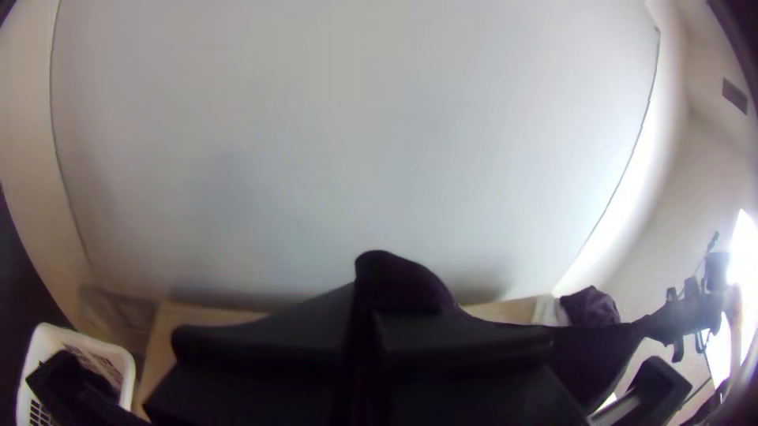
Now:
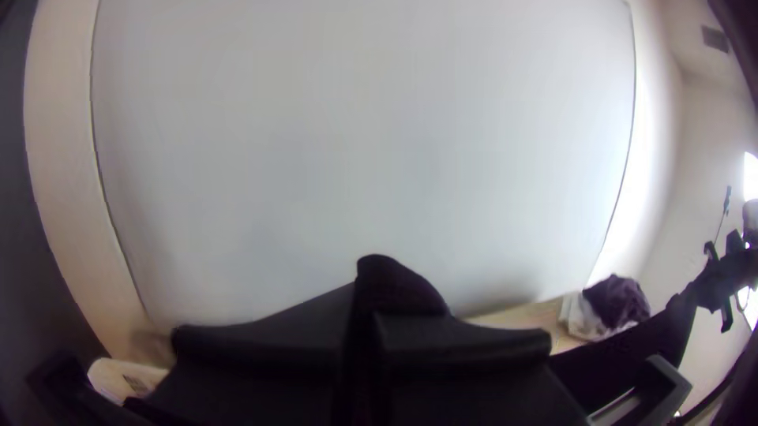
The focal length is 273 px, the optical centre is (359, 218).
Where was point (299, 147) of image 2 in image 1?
[275, 87]
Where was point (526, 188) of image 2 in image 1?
[523, 180]
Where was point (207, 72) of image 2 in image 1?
out of view
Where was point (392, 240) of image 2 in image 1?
[368, 212]
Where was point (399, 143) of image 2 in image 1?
[398, 102]
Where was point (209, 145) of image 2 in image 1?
[168, 75]
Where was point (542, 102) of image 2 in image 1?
[560, 95]
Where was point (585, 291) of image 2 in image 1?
[562, 299]
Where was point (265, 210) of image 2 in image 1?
[223, 159]
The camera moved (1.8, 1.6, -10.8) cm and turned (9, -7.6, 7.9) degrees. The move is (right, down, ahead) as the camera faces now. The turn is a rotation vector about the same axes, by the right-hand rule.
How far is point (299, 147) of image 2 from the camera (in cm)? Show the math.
Same point in image 1: (275, 87)
Lens distortion: too large to triangulate
Depth by eye: about 55.9 cm
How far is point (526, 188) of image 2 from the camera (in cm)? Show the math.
Same point in image 1: (523, 180)
Lens distortion: too large to triangulate
Depth by eye: about 67.9 cm
